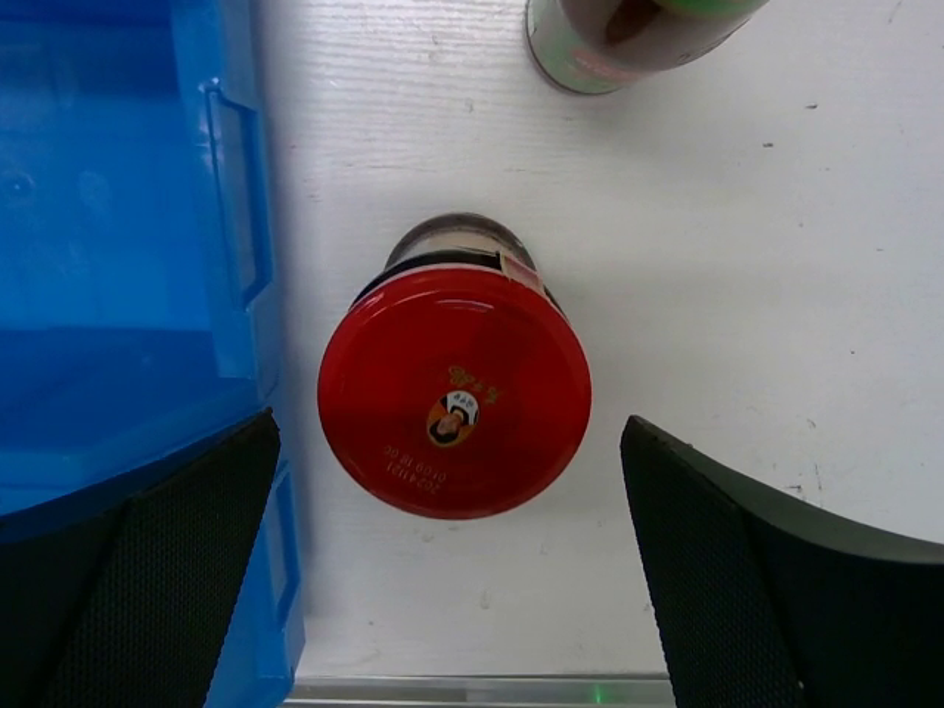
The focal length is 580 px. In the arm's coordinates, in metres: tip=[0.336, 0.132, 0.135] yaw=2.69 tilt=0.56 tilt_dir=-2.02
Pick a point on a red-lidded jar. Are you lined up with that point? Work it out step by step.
Red-lidded jar: pixel (453, 379)
Going straight down, the gripper lands at: (448, 427)
Gap right in the image: about 0.002 m
Gap up in the image: about 0.017 m
Image right, in the arm's axes = (cos(yaw), sin(yaw)) = (cos(2.69), sin(2.69)) = (-0.900, 0.436)
Image up, in the arm's axes = (-sin(yaw), cos(yaw)) = (-0.436, -0.900)
Move = gap right * image right + gap up * image up = 0.002 * (-0.900, 0.436) + 0.017 * (-0.436, -0.900) = (-0.009, -0.014) m
New position = tip + move = (0.336, 0.132) + (-0.009, -0.014) = (0.327, 0.118) m
Length of the move = sqrt((-0.009)^2 + (-0.014)^2) = 0.017 m
Lined up (within 0.02 m)? 0.017 < 0.02, so yes
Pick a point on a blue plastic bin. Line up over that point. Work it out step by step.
Blue plastic bin: pixel (139, 303)
Going straight down, the gripper lands at: (448, 427)
Gap right in the image: about -0.146 m
Gap up in the image: about 0.005 m
Image right, in the arm's axes = (cos(yaw), sin(yaw)) = (cos(2.69), sin(2.69)) = (-0.900, 0.436)
Image up, in the arm's axes = (-sin(yaw), cos(yaw)) = (-0.436, -0.900)
Move = gap right * image right + gap up * image up = -0.146 * (-0.900, 0.436) + 0.005 * (-0.436, -0.900) = (0.129, -0.068) m
New position = tip + move = (0.336, 0.132) + (0.129, -0.068) = (0.465, 0.064) m
Length of the move = sqrt(0.129^2 + (-0.068)^2) = 0.146 m
Lined up before moving (within 0.02 m)? 0.146 >= 0.02, so no
